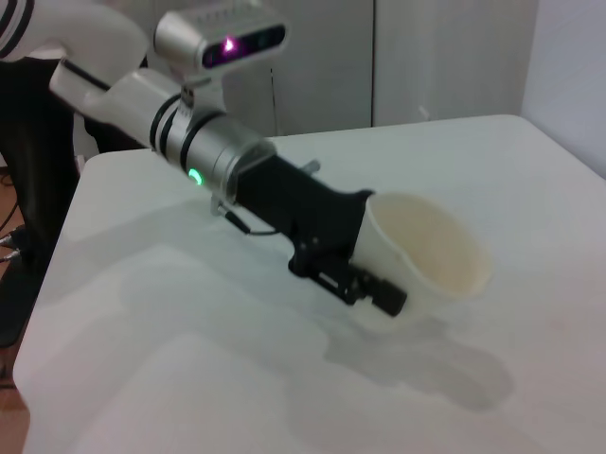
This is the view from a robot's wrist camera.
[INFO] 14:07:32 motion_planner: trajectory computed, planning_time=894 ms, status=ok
Camera distance of pixel <532, 161>? In m, please. Number only.
0.712
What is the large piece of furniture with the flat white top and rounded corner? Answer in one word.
Table
So how far is pixel <33, 175> from pixel <485, 221>? In m, please. Number only.
1.070
What depth would a depth sensor at the camera report for pixel <336, 249>? In m, please. Number only.
0.370
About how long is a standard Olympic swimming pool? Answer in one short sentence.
A standard Olympic swimming pool is 50 metres long.
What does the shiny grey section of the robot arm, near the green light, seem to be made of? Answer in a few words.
Smooth metal
Which one's nearer, pixel <264, 388> or pixel <485, 221>?
pixel <264, 388>
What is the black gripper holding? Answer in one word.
Cup
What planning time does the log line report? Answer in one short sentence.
The log line reports a planning time of 894 ms.
